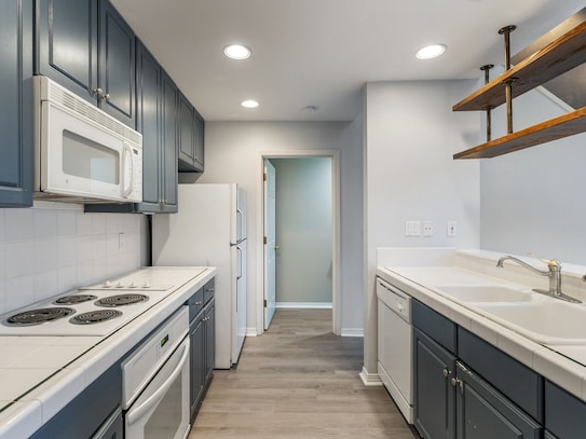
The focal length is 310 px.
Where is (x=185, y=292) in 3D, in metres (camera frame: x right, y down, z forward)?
(-0.62, 0.42, 1.78)

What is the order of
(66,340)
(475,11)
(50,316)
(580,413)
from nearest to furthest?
(580,413) → (66,340) → (50,316) → (475,11)

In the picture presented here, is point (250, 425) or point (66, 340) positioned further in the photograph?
point (250, 425)

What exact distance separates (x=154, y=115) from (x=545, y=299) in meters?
2.48

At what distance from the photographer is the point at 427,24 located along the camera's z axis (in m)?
1.78

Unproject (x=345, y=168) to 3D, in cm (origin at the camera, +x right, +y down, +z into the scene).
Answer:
(57, -56, 349)

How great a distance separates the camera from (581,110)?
1.33m

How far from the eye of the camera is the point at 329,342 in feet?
10.9

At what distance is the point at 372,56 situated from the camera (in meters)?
2.13

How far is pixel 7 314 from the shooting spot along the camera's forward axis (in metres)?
1.27

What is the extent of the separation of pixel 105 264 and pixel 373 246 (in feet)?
6.41

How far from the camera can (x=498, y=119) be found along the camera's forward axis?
9.59 feet

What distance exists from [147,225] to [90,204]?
906 millimetres

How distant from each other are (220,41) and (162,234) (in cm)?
158

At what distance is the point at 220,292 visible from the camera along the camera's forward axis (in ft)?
8.86

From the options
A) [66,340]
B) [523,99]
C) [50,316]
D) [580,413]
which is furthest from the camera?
[523,99]

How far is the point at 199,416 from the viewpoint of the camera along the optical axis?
6.77 feet

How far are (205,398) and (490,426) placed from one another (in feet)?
6.04

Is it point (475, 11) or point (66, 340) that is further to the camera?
point (475, 11)

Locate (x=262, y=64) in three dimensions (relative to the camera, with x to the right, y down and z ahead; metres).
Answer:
(-0.21, -1.08, 2.20)

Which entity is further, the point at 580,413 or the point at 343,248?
the point at 343,248

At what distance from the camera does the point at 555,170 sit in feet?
9.90

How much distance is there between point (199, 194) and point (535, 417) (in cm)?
246
